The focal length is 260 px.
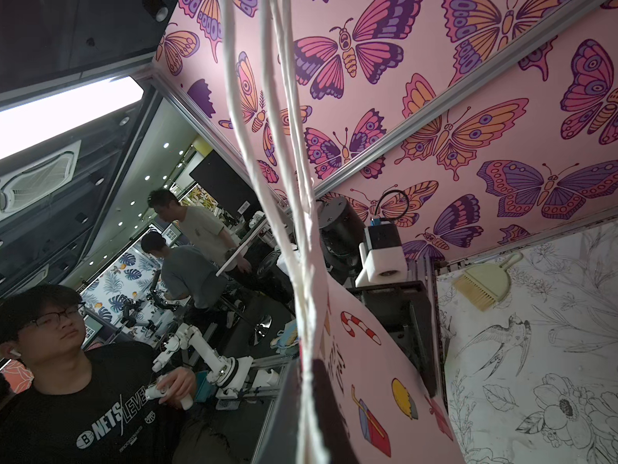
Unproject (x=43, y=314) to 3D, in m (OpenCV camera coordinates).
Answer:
(-0.727, 0.209, 0.702)

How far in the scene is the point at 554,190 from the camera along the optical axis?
612 mm

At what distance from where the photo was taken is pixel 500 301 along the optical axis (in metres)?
0.598

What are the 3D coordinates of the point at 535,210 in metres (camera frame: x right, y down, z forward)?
(0.559, -0.050, 0.652)

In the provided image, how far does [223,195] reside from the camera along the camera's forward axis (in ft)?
3.121

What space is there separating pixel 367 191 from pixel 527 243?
41.3 centimetres

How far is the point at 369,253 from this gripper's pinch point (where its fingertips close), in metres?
0.157

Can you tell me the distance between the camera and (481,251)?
0.764 meters

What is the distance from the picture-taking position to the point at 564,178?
0.592m

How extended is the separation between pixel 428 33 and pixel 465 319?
0.586 meters

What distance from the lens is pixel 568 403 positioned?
426mm

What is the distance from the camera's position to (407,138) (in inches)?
25.02

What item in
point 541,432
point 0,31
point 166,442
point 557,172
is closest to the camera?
point 541,432

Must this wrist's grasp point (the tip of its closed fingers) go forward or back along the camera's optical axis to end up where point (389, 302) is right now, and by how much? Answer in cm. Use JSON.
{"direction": "forward", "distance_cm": 18.8}

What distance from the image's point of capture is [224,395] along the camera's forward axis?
3.435 ft

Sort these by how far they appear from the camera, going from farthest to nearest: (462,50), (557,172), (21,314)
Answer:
(21,314) > (557,172) > (462,50)

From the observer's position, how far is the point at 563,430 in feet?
1.352

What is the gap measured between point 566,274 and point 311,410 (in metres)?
0.707

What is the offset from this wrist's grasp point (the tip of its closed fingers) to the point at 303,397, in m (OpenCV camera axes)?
(-0.001, -0.006, -0.022)

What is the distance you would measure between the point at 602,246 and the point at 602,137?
0.203 metres

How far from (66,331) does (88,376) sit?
0.171m

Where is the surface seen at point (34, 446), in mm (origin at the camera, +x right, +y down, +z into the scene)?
(-734, 535, 692)

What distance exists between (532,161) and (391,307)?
560 millimetres

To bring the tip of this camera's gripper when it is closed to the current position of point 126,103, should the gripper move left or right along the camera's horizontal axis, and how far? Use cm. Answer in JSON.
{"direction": "left", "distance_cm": 42.3}

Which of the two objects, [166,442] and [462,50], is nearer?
[462,50]

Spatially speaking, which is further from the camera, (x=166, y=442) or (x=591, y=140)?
(x=166, y=442)
